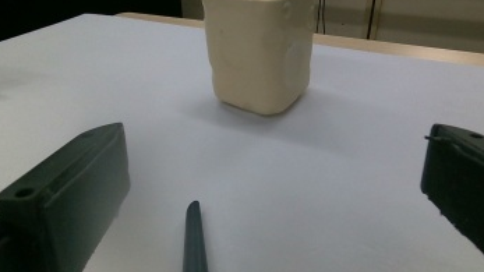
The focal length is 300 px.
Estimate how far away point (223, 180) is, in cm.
22.1
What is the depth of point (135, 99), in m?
0.328
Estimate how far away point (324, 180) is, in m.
0.214
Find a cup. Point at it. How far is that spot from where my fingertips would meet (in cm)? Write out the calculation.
Where the fingertips would meet: at (270, 129), depth ≈ 11.2 cm
Cup: at (258, 7), depth ≈ 22.6 cm
Ahead = object depth − fingertip depth = 22.6 − 11.2 = 11.4 cm
Right of the fingertips ≈ 0.0 cm
Down from the fingertips ≈ -8.5 cm
Total distance = √(ahead² + right² + down²) = √(11.4² + 0.0² + (-8.5)²) = 14.2 cm
